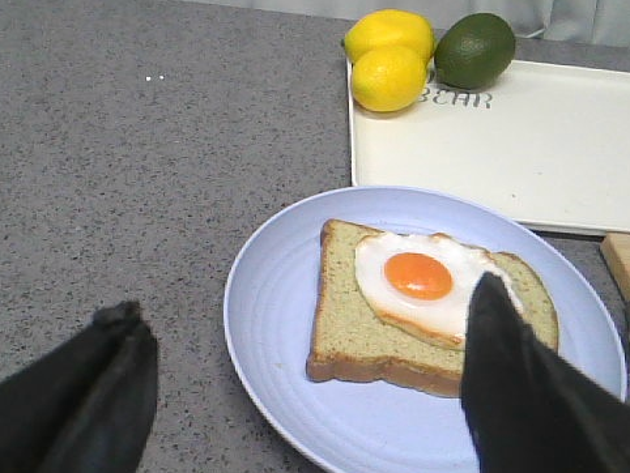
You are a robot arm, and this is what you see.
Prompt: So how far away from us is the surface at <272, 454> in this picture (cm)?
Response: 32.9cm

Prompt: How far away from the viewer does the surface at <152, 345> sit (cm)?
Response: 10.7cm

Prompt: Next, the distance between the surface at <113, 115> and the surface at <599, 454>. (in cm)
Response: 51.6cm

